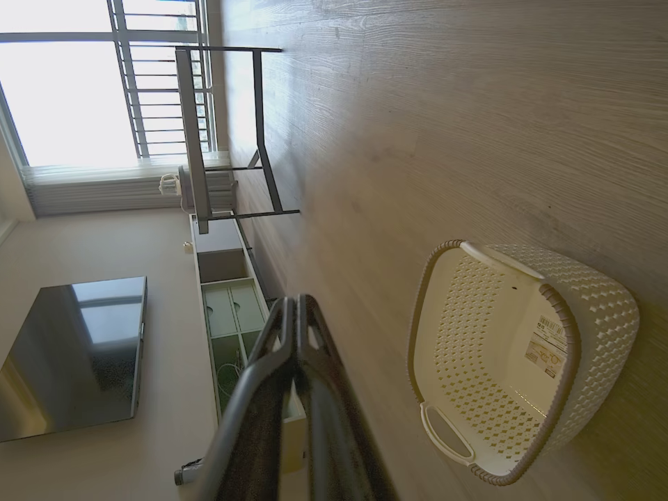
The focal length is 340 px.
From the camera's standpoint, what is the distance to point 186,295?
7.304ft

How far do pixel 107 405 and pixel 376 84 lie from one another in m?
1.708

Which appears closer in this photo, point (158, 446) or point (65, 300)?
point (158, 446)

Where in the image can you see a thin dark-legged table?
[195,140]

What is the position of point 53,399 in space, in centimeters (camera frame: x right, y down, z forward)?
(-130.0, 70.0, 143.9)

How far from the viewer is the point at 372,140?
950 millimetres

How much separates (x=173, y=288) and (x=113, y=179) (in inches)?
58.79

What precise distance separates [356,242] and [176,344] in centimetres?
137.6

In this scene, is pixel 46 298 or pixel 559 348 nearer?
pixel 559 348

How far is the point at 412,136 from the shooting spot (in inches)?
31.20

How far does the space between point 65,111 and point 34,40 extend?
0.627 metres

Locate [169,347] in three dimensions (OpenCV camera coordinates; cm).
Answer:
(-93.4, 55.4, 186.6)

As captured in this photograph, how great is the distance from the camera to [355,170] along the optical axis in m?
1.062

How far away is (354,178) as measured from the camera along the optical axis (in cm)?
107.5

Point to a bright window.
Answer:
(64, 83)

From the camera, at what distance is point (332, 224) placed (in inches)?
49.35

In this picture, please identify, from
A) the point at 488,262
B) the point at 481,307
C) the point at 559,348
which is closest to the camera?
the point at 488,262

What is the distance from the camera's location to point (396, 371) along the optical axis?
95.6cm

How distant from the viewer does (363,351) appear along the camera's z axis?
1.128 metres
